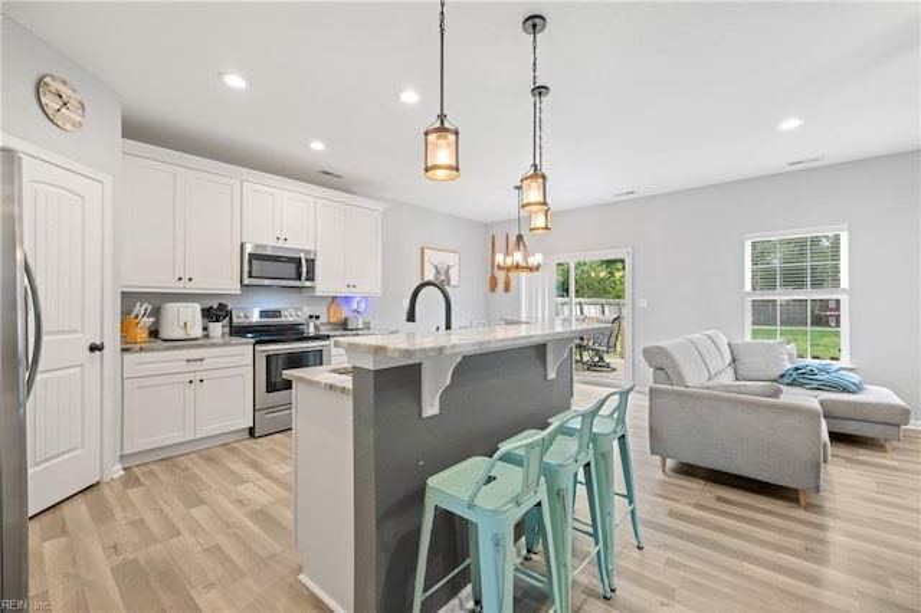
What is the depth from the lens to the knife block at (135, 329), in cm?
327.9
